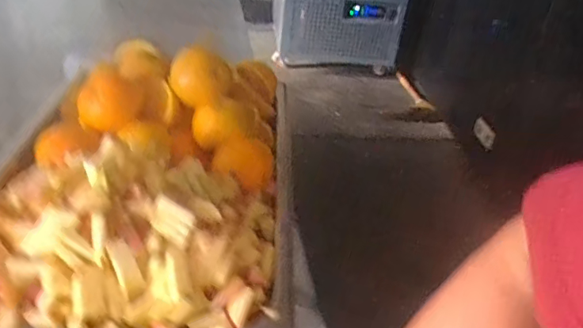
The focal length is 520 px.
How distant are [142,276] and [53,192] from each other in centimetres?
12.1

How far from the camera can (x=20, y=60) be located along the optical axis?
1.039m

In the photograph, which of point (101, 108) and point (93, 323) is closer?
point (93, 323)

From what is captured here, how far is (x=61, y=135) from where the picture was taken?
61.0cm

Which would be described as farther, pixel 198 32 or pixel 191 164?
pixel 198 32

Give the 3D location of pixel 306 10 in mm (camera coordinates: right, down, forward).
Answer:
(72, -758, 2573)

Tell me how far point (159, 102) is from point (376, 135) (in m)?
1.603

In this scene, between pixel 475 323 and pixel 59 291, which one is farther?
pixel 59 291

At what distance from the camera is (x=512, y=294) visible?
30.3 centimetres

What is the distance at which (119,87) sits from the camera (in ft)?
2.006

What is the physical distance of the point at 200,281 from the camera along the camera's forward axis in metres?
0.438

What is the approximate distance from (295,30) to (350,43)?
323 millimetres

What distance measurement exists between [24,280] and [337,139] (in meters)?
1.819

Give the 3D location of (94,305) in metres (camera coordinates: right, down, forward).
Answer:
(-0.156, 0.112, 0.413)

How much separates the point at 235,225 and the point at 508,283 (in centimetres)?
25.7

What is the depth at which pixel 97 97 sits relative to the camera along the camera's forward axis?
59.3 centimetres

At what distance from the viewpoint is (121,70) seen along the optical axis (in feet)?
2.111

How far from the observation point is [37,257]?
41.0 cm

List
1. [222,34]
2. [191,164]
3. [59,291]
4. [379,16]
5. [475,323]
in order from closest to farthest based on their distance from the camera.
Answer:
1. [475,323]
2. [59,291]
3. [191,164]
4. [222,34]
5. [379,16]

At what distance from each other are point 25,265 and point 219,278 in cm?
15.3

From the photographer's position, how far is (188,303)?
1.385 ft

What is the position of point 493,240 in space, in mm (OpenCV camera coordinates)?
(129, 49, 331)

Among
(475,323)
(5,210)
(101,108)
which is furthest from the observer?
(101,108)
